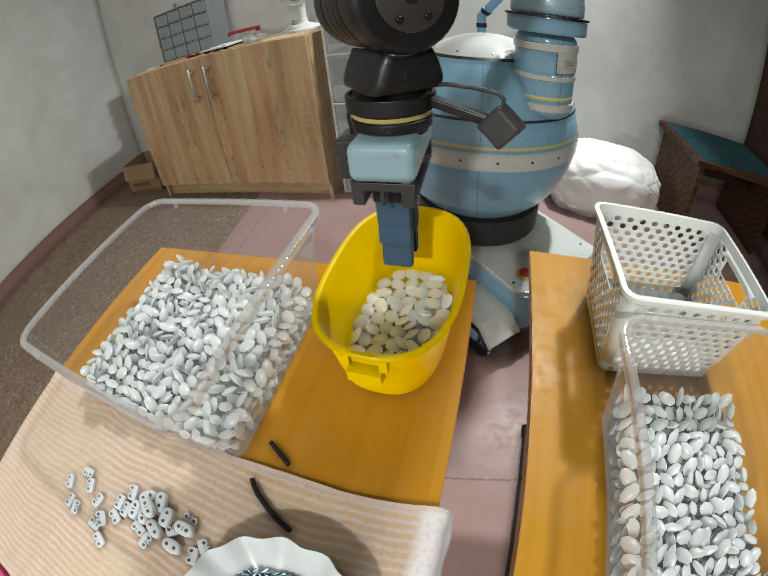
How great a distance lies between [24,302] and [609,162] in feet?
9.63

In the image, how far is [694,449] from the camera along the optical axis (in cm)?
25.4

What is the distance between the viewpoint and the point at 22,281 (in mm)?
1559

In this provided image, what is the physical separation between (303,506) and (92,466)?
0.27m

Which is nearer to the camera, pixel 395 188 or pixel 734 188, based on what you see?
pixel 395 188

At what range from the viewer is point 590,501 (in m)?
0.27

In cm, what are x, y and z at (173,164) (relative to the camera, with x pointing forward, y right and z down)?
(180.5, -116.2, -68.2)

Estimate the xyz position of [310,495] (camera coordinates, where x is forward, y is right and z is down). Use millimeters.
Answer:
(306, -67, 188)

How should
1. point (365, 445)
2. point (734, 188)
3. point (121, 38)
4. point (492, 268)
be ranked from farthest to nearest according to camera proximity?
1. point (121, 38)
2. point (734, 188)
3. point (492, 268)
4. point (365, 445)

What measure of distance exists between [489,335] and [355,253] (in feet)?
1.95

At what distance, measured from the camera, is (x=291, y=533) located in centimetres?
27.9

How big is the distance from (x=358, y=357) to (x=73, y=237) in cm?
249.2

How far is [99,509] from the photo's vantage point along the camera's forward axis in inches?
11.04

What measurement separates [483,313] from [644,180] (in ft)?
3.34

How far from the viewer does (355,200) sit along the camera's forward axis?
0.28 meters

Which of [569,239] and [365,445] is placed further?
[569,239]

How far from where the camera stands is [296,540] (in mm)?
275

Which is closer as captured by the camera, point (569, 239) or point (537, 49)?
point (537, 49)

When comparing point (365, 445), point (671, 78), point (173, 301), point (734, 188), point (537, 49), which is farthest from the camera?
point (734, 188)

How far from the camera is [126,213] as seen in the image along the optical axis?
192.8 cm

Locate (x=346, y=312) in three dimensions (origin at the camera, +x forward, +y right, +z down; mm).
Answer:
(430, -43, 28)

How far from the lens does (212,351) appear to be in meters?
0.39

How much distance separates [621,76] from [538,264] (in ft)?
5.09
